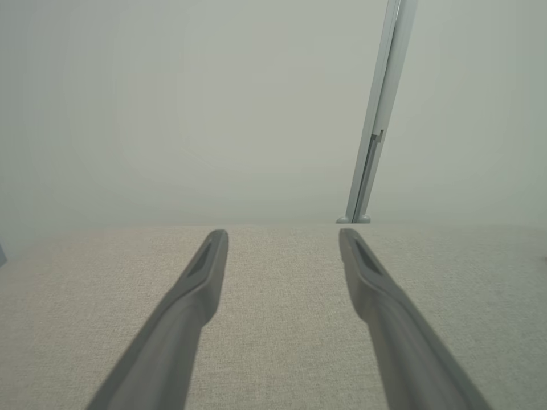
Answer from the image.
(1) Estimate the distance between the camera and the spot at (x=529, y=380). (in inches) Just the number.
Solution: 9.5
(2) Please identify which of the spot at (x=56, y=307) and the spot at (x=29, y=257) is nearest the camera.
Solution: spot at (x=56, y=307)
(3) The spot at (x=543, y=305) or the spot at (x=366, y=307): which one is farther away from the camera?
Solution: spot at (x=543, y=305)
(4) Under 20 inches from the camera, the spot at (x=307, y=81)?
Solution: No
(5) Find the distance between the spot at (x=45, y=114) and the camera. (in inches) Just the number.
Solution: 24.2
